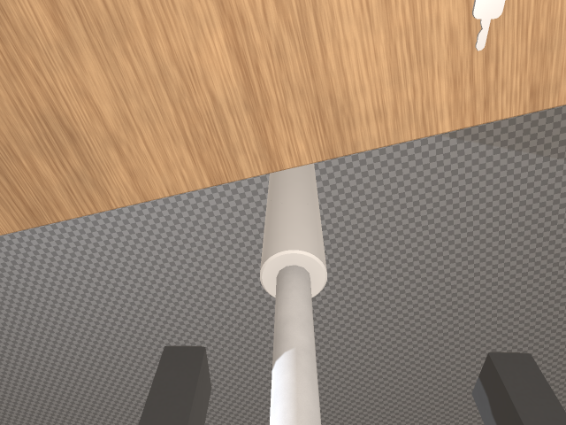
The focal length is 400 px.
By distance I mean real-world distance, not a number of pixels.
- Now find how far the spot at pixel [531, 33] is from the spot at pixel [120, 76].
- ~41.3 cm
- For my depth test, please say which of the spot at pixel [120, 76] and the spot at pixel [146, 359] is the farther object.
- The spot at pixel [146, 359]
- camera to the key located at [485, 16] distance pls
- ~38.2 cm
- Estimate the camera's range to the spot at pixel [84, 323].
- ~195.1 cm
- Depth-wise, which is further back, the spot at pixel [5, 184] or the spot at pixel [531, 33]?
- The spot at pixel [5, 184]
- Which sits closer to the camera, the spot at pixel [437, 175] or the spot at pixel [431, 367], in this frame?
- The spot at pixel [437, 175]
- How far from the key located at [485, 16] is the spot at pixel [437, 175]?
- ~119.3 cm
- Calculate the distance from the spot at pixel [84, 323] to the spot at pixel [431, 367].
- ~175.2 cm
